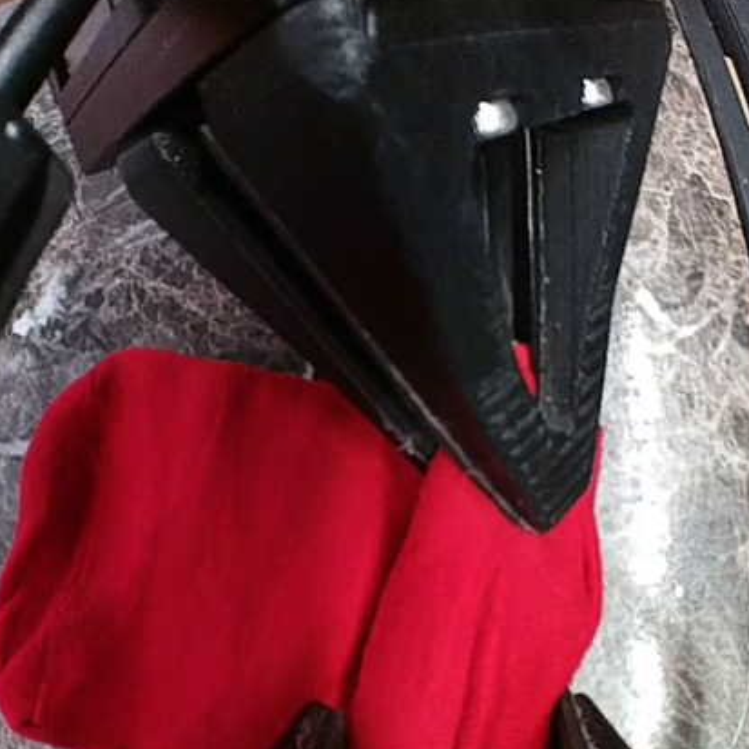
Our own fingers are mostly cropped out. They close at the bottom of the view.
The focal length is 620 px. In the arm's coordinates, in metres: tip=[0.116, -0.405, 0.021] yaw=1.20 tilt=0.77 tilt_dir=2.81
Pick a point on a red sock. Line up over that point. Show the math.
Red sock: pixel (216, 512)
Going straight down, the gripper lands at: (446, 720)
Offset right in the picture ≈ -0.042 m
Offset up in the picture ≈ 0.035 m
Picture right, in the arm's axes = (cos(yaw), sin(yaw)) = (cos(1.20), sin(1.20)) = (0.362, 0.932)
Picture up, in the arm's axes = (-sin(yaw), cos(yaw)) = (-0.932, 0.362)
Move = offset right * picture right + offset up * picture up = -0.042 * (0.362, 0.932) + 0.035 * (-0.932, 0.362) = (-0.048, -0.026) m
New position = tip + move = (0.116, -0.405) + (-0.048, -0.026) = (0.068, -0.431) m
Length of the move = sqrt((-0.048)^2 + (-0.026)^2) = 0.055 m
Already lined up (within 0.02 m)? 0.055 >= 0.02, so no
